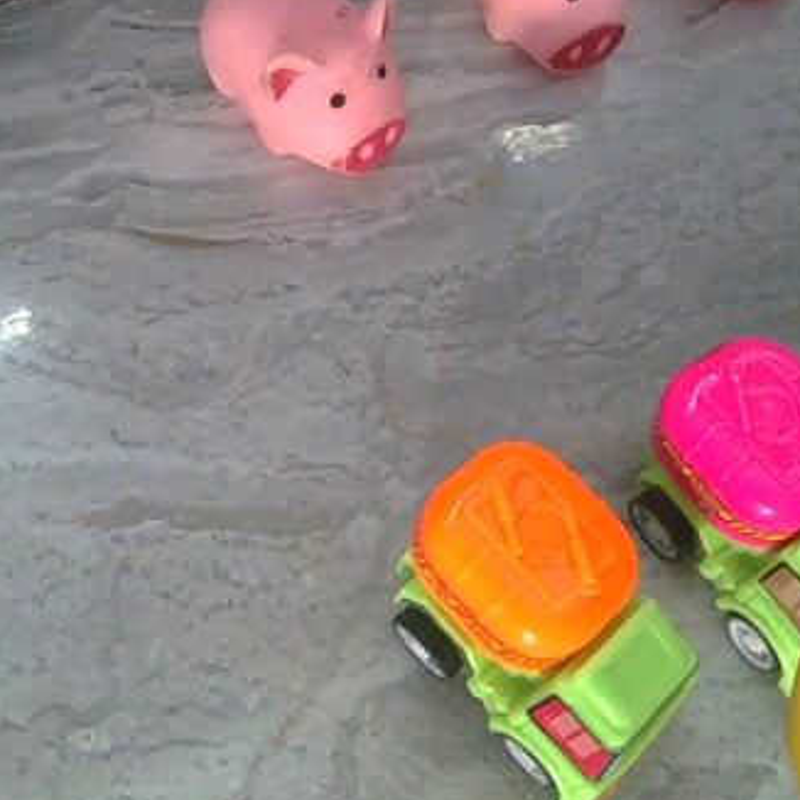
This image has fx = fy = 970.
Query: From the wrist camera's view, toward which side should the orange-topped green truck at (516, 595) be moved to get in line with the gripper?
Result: Left.
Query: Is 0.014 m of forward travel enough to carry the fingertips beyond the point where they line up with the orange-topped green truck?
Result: No.
